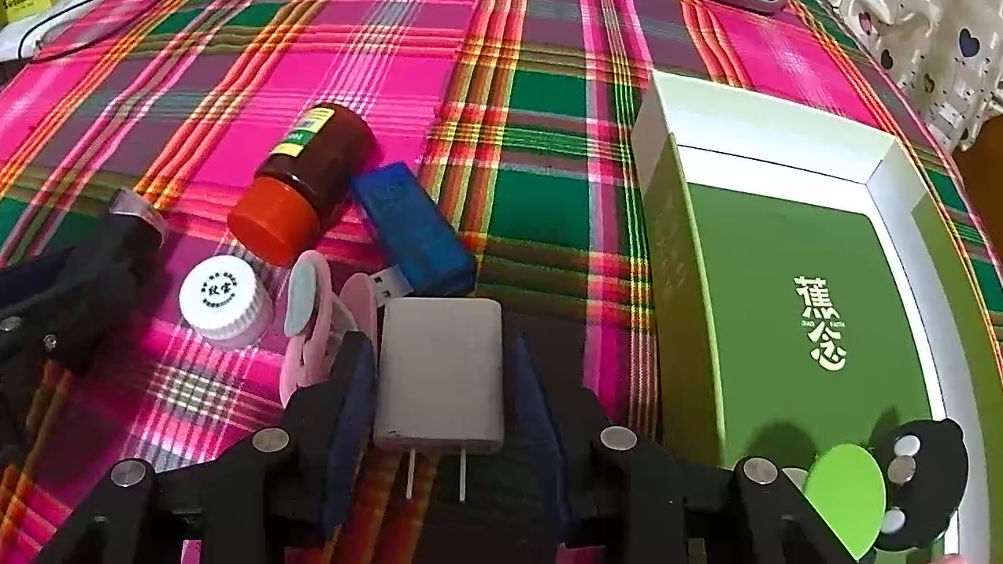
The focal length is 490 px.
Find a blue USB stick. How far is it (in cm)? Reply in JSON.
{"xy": [431, 256], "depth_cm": 14.7}
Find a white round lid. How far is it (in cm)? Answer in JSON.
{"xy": [225, 302], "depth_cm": 13.4}
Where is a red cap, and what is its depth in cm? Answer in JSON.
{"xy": [273, 220], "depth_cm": 14.3}
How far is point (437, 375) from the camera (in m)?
0.110
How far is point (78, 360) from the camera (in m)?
0.123
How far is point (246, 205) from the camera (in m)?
0.145
